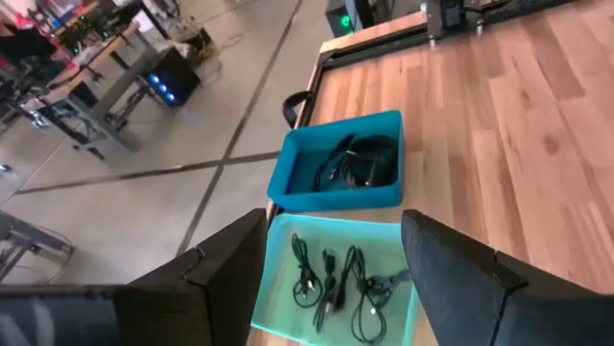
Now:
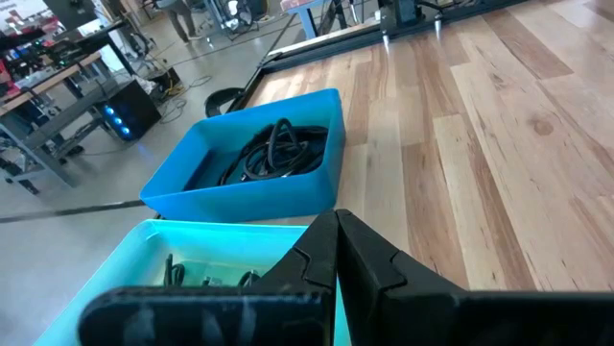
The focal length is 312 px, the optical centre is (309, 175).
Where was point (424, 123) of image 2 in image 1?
[466, 136]
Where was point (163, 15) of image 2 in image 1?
out of view
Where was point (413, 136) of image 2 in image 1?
[457, 147]
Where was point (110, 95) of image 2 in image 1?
[154, 65]
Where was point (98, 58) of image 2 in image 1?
[136, 27]
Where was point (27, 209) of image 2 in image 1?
[97, 173]
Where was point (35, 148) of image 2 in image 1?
[99, 119]
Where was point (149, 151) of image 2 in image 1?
[195, 116]
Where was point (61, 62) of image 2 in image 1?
[105, 34]
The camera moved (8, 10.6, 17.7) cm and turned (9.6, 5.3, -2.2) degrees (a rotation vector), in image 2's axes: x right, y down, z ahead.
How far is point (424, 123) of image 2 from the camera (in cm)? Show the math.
Match in image 1: (466, 136)
Lens distortion: small
Without the rotation = (466, 136) rotated by (-9.6, -5.3, 2.2) degrees = (431, 194)
Shift in y = 194 - 123 = 71 px
Pixels from centre = 194 - 175 = 19 px
Depth = (focal length × move down - pixels from centre × move ahead) / shift = (312 × 10.6 - 19 × 17.7) / 71 = (3307.2 - 336.3) / 71 = 2970.9 / 71 = 41.8 cm
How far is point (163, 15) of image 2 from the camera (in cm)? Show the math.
Match in image 1: out of view, so can't triangulate
Estimated depth ≈ 545.9 cm
